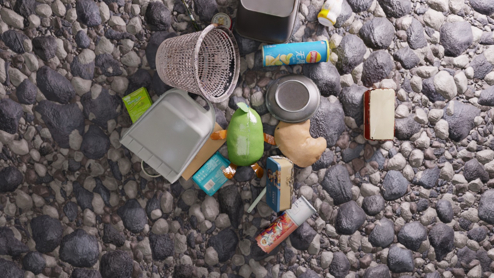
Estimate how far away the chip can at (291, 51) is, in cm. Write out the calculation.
Edge pixels: (262, 55), (329, 50)
Real size across the view ≈ 21.8 cm
Size in pixels = √((329 - 262)² + (55 - 50)²) = 67 px
Focal length ≈ 350 px
Depth = focal length × real size / size in pixels = 350 × 21.8 / 67 = 113.9 cm
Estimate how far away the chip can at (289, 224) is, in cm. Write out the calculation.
Edge pixels: (259, 247), (309, 203)
Real size across the view ≈ 22.1 cm
Size in pixels = √((309 - 259)² + (247 - 203)²) = 67 px
Depth = focal length × real size / size in pixels = 350 × 22.1 / 67 = 115.4 cm
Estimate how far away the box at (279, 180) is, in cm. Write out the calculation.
Edge pixels: (279, 155), (278, 212)
Real size across the view ≈ 18.2 cm
Size in pixels = √((279 - 278)² + (212 - 155)²) = 57 px
Depth = focal length × real size / size in pixels = 350 × 18.2 / 57 = 111.8 cm
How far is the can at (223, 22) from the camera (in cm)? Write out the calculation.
Edge pixels: (212, 16), (232, 25)
Real size across the view ≈ 6.7 cm
Size in pixels = √((232 - 212)² + (25 - 16)²) = 22 px
Depth = focal length × real size / size in pixels = 350 × 6.7 / 22 = 106.6 cm
